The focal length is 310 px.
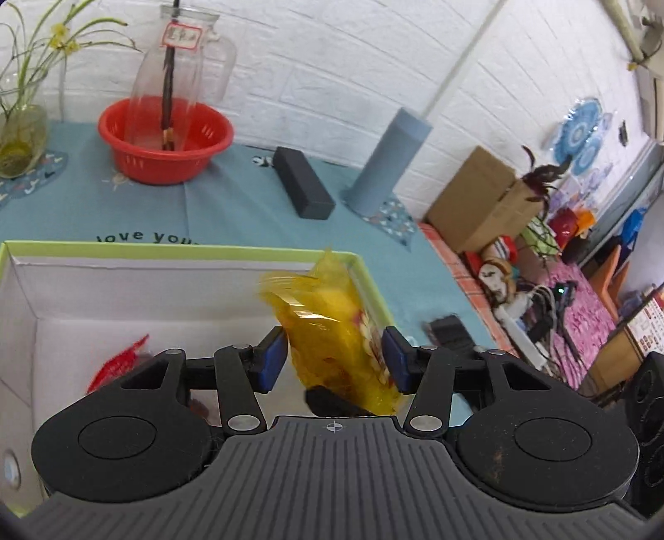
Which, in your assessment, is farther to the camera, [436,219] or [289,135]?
[436,219]

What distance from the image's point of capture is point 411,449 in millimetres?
53

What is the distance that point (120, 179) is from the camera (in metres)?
0.305

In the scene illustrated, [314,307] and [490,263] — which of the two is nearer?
[314,307]

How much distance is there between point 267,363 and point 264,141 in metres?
0.487

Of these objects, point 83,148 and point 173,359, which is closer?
point 173,359

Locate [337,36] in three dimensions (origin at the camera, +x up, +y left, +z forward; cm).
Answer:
(35.6, 0.2, 40.1)

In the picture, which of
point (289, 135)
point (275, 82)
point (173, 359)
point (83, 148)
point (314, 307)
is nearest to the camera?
point (173, 359)

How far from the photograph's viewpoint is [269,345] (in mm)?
114

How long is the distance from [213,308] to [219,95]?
0.282 meters

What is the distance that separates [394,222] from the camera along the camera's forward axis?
54.3cm

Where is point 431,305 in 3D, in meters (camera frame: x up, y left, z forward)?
(-0.064, -0.132, 0.424)

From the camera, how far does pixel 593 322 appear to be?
1155 mm

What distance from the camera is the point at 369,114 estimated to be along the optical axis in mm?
542

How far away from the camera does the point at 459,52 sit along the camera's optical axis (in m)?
0.478

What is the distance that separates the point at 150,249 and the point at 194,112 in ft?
1.024

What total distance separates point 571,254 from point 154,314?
6.395 feet

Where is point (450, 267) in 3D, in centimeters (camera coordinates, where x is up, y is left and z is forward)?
(-1.6, -26.3, 69.9)

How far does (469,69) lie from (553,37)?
1.020ft

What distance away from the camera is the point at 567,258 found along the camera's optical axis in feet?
4.775

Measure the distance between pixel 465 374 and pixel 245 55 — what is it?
48.5 centimetres

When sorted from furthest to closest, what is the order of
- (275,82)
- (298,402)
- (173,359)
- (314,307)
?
(275,82) > (298,402) > (314,307) > (173,359)

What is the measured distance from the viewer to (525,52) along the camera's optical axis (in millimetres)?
502
